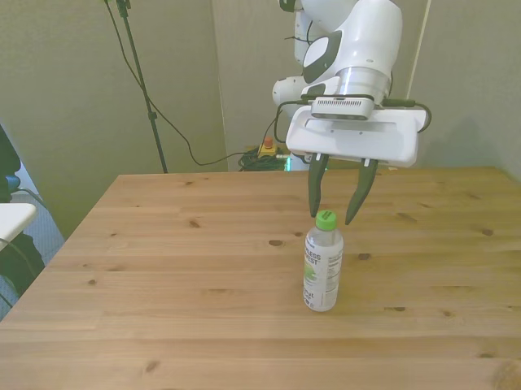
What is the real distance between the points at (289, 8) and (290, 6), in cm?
1.0
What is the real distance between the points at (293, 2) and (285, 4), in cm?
2.4
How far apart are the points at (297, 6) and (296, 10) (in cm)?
1.9
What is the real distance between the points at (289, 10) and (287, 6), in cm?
1.5
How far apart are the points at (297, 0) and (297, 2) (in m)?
0.004
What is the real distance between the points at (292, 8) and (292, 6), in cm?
0.6
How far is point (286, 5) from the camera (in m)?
0.82
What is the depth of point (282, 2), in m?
0.82
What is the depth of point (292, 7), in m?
0.83
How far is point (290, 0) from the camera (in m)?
0.81
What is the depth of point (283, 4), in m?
0.82
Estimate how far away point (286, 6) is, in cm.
83.0
